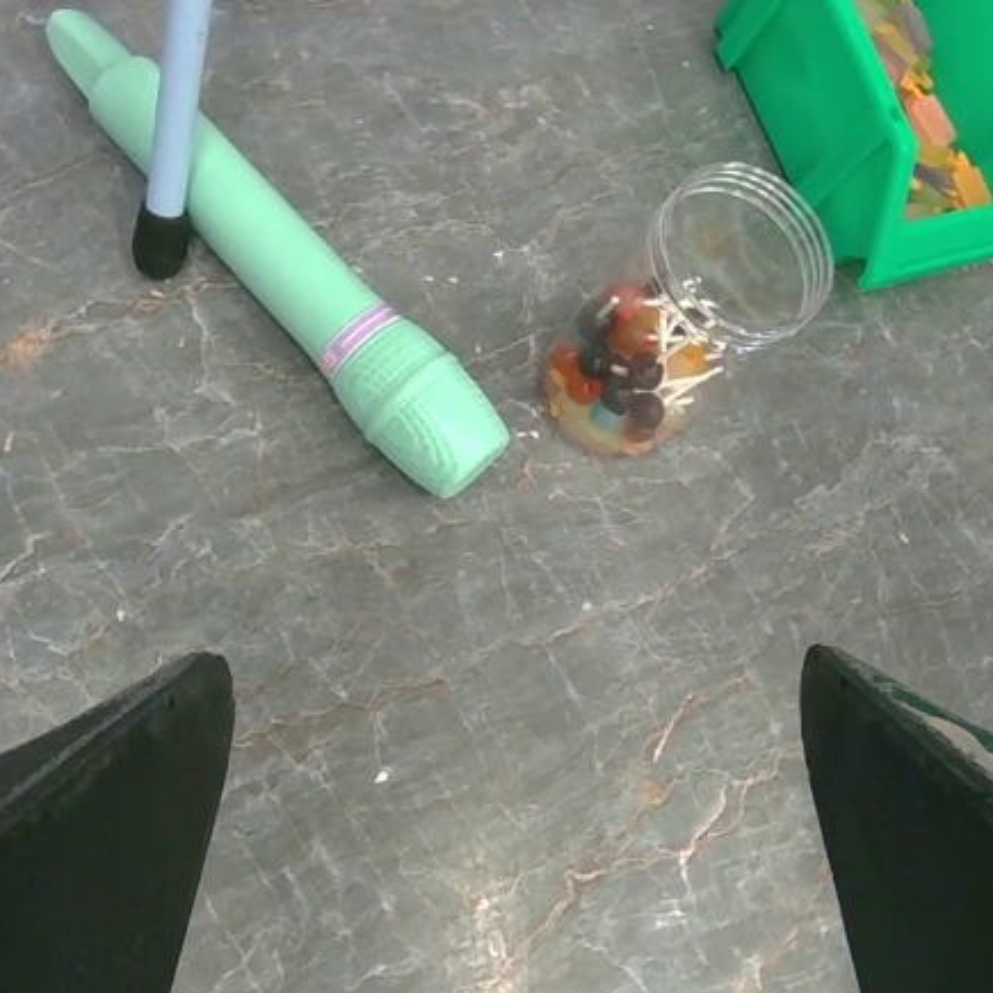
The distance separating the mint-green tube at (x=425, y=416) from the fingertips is 0.215 m.
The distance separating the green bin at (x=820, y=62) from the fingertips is 0.411 m.
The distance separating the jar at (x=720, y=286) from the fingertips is 0.211 m.
